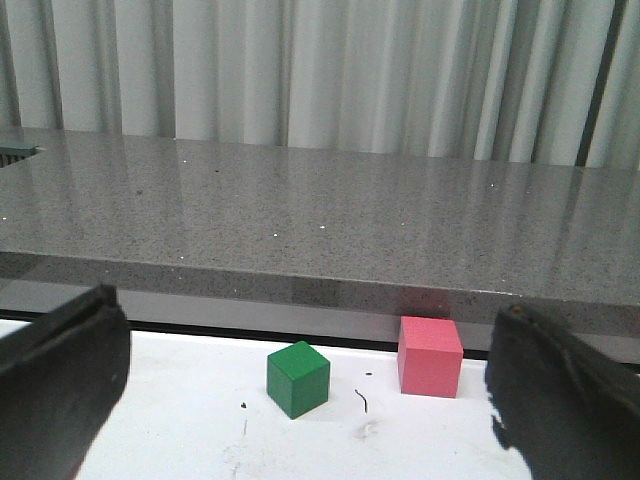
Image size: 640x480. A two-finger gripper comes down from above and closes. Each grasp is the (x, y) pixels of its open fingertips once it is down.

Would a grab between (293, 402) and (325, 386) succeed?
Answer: No

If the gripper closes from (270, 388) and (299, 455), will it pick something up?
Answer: No

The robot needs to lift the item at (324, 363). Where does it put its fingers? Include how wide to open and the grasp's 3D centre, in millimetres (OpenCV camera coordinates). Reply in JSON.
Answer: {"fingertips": [[278, 411], [337, 379]], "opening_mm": 77, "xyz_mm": [-11, 180, 502]}

